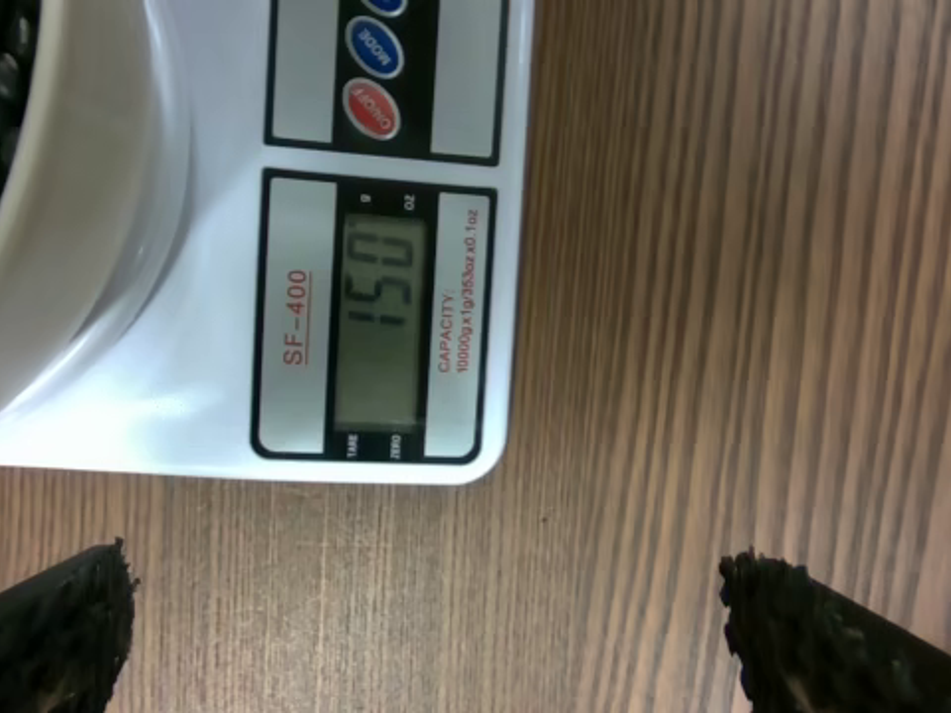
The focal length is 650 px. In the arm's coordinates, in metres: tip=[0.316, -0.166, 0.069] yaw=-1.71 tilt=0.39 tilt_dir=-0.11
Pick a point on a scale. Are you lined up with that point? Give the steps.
Scale: pixel (306, 363)
Where the gripper would land: (445, 477)
Offset right in the picture ≈ -0.033 m
Offset up in the picture ≈ 0.029 m
Picture right, in the arm's axes = (cos(yaw), sin(yaw)) = (cos(-1.71), sin(-1.71)) = (-0.139, -0.990)
Picture up, in the arm's axes = (-sin(yaw), cos(yaw)) = (0.990, -0.139)
Move = offset right * picture right + offset up * picture up = -0.033 * (-0.139, -0.990) + 0.029 * (0.990, -0.139) = (0.033, 0.029) m
Target = tip + move = (0.316, -0.166) + (0.033, 0.029) = (0.349, -0.137) m
Distance to move = sqrt(0.033^2 + 0.029^2) = 0.044 m
Lined up (within 0.02 m)? 0.044 >= 0.02, so no
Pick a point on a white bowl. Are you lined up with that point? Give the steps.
White bowl: pixel (98, 131)
Where the gripper would land: (445, 477)
Offset right in the picture ≈ -0.044 m
Offset up in the picture ≈ 0.063 m
Picture right, in the arm's axes = (cos(yaw), sin(yaw)) = (cos(-1.71), sin(-1.71)) = (-0.139, -0.990)
Picture up, in the arm's axes = (-sin(yaw), cos(yaw)) = (0.990, -0.139)
Move = offset right * picture right + offset up * picture up = -0.044 * (-0.139, -0.990) + 0.063 * (0.990, -0.139) = (0.068, 0.035) m
Target = tip + move = (0.316, -0.166) + (0.068, 0.035) = (0.384, -0.131) m
Distance to move = sqrt(0.068^2 + 0.035^2) = 0.076 m
Lined up (within 0.02 m)? 0.076 >= 0.02, so no
